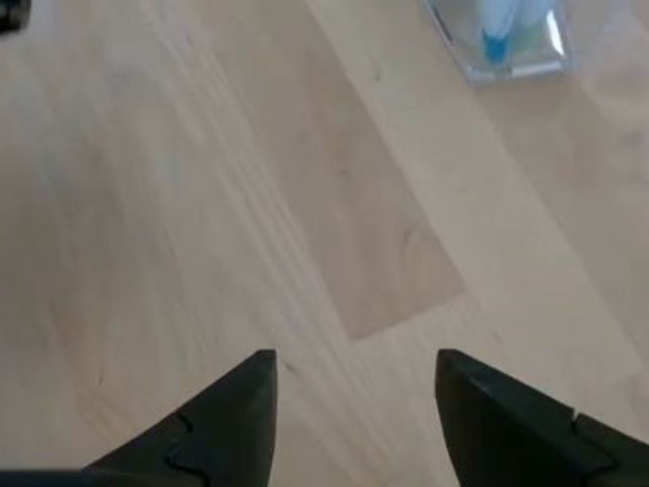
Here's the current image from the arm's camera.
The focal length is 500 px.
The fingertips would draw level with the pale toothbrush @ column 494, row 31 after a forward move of 13.5 centimetres.
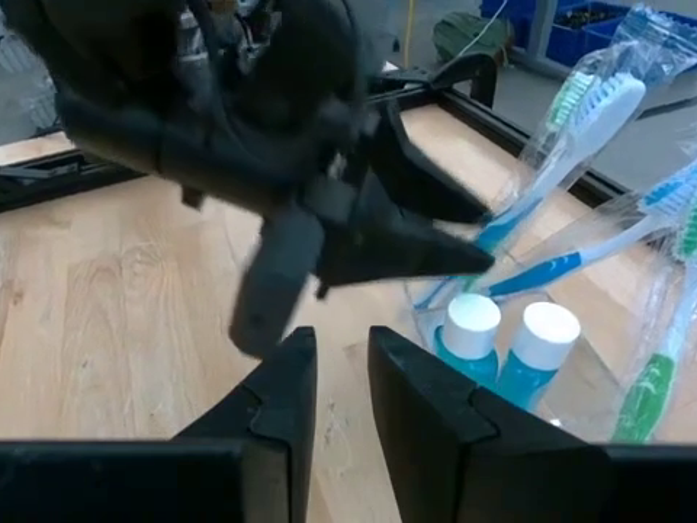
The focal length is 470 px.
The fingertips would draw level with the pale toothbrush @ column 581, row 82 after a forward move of 9.1 centimetres.
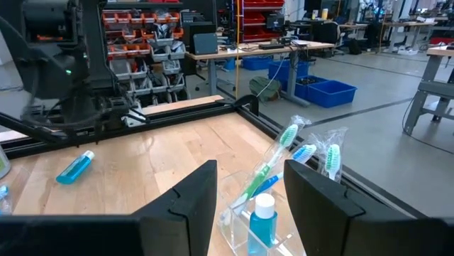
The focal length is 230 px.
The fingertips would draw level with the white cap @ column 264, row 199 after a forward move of 12.9 centimetres.
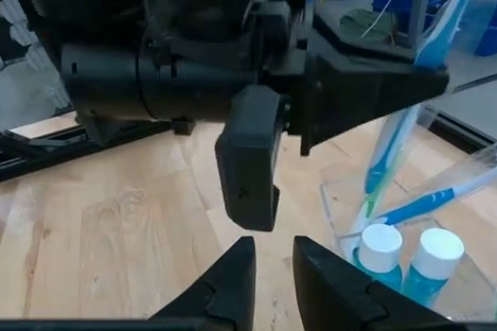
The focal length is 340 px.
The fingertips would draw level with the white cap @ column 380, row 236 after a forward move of 8.3 centimetres.
